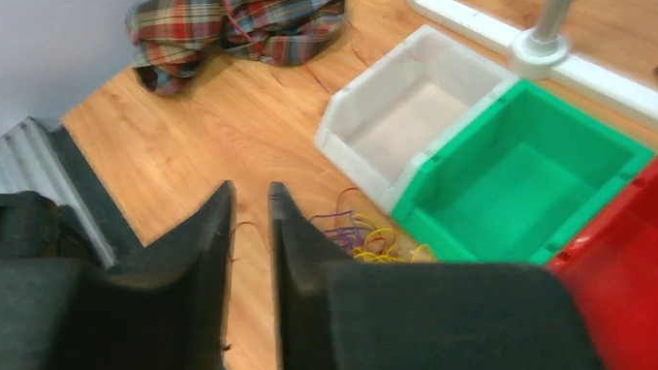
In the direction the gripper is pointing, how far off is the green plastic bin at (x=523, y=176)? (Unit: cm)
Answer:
roughly 16.6 cm
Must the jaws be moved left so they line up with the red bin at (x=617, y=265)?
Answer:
no
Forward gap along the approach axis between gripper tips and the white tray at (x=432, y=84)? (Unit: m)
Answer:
roughly 0.303 m
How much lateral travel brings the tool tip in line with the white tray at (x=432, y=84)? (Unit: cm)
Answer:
right 20.6 cm
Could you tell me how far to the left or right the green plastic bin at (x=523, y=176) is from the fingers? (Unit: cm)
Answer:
right 26.7 cm
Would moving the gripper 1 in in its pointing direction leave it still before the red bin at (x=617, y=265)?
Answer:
yes
